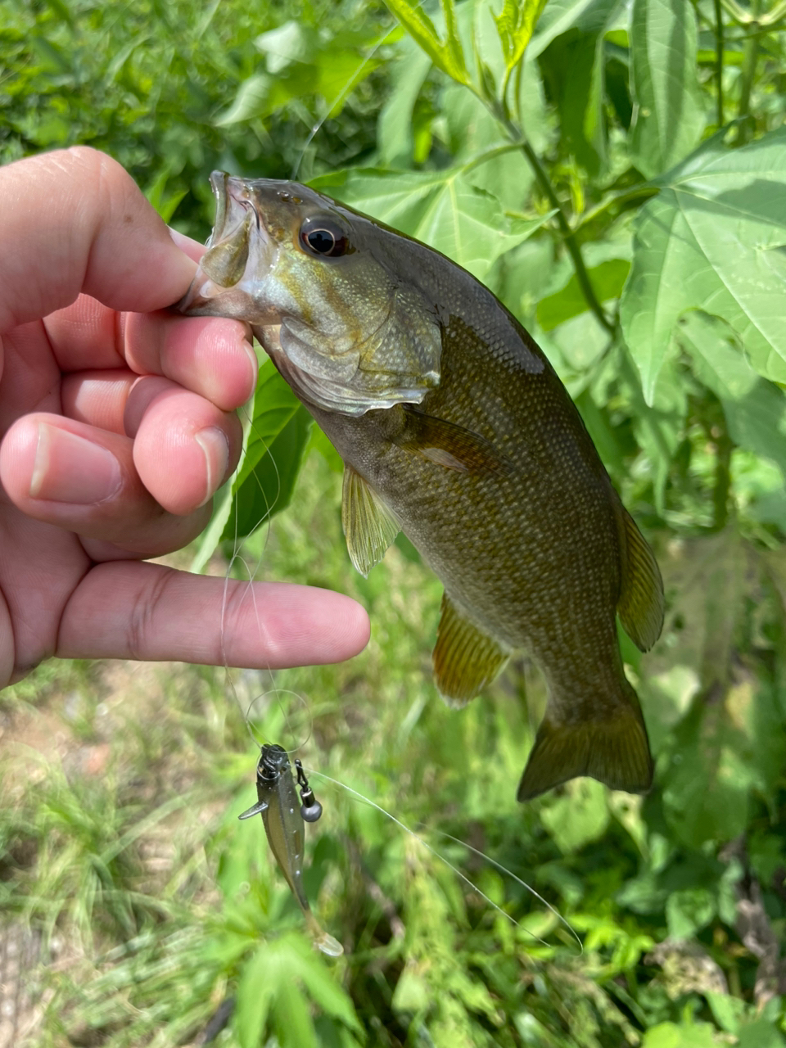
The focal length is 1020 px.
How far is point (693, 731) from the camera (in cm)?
31.9
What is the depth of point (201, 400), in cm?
21.7
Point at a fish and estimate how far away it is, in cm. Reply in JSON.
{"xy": [451, 460], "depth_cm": 22.1}
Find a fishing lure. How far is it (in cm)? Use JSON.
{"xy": [288, 827], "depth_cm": 23.2}
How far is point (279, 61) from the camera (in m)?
0.272
